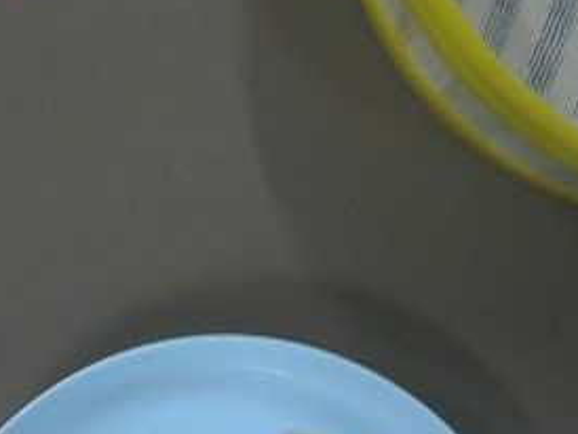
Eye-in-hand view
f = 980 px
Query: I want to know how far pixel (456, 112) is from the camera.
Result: 0.288 m
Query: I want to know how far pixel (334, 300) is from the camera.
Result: 0.306 m
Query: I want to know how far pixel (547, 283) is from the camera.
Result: 0.307 m
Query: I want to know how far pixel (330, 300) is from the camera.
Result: 0.306 m
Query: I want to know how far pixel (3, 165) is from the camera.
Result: 0.305 m
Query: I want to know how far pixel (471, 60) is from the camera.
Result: 0.240 m
